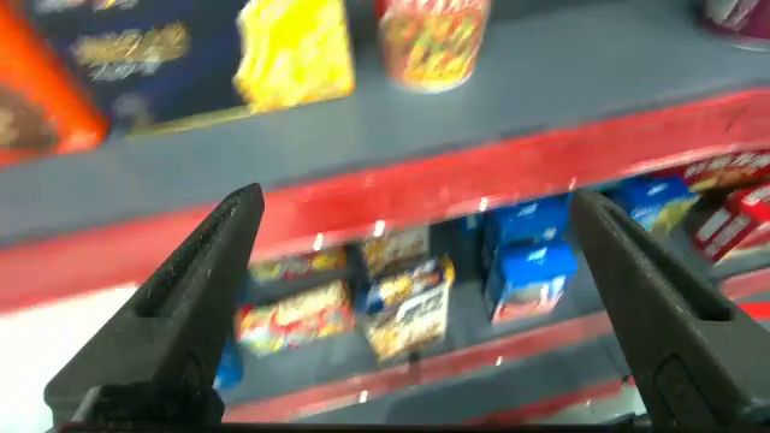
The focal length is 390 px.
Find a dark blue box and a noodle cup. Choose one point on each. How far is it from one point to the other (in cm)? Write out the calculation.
Dark blue box: pixel (206, 60), depth ≈ 23.4 cm
Noodle cup: pixel (434, 43), depth ≈ 24.5 cm
Gap in the image plane ≈ 13.9 cm
Depth gap = 24.5 - 23.4 = 1.1 cm
Straight-line distance = √(gap in the image plane² + depth gap²) = √(13.9² + 1.1²) = 13.9 cm
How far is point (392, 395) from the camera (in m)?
0.623
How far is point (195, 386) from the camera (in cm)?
7.8
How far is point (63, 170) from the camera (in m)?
0.254
